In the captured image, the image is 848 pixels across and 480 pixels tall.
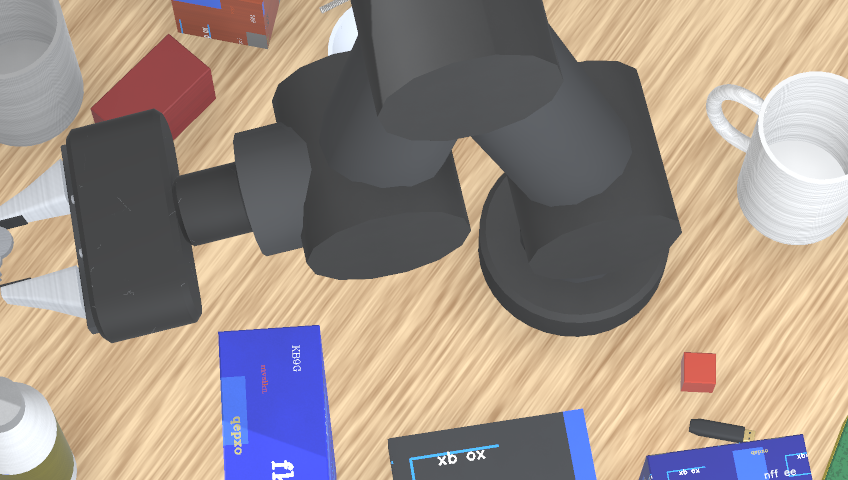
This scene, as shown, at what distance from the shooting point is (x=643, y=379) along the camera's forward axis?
151.6 cm

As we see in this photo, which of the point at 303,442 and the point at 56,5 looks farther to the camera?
the point at 56,5

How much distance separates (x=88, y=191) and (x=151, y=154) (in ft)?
0.135

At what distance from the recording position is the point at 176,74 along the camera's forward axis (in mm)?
1539

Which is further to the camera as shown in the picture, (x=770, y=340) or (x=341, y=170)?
(x=770, y=340)

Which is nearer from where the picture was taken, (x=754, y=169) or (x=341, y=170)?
(x=341, y=170)

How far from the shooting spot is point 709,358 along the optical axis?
59.03 inches

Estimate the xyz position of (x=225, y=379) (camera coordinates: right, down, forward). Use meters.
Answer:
(-0.102, 0.072, 1.225)

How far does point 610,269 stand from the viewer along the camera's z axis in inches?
56.87

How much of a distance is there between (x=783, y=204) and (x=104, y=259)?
1.448ft

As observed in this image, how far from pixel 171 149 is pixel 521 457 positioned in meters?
0.298

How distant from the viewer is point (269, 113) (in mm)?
1582

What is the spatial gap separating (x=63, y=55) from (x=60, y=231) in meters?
0.120

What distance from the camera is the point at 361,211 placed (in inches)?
50.45

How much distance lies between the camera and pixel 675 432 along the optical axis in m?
1.503

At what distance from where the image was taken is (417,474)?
147.0 cm

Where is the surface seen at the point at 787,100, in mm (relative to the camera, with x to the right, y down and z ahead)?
(230, -88, 1506)
